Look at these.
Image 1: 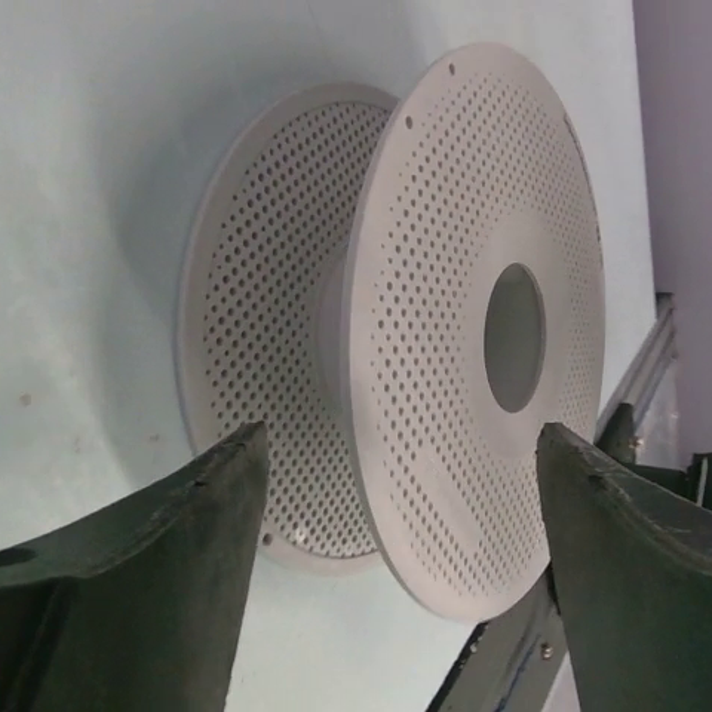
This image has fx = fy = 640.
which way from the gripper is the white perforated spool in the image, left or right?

right

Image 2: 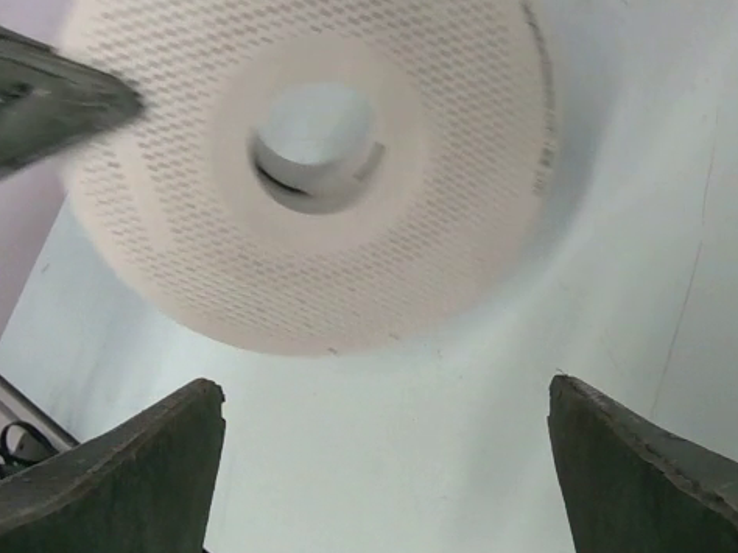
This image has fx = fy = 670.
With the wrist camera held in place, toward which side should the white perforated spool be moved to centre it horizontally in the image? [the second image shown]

right

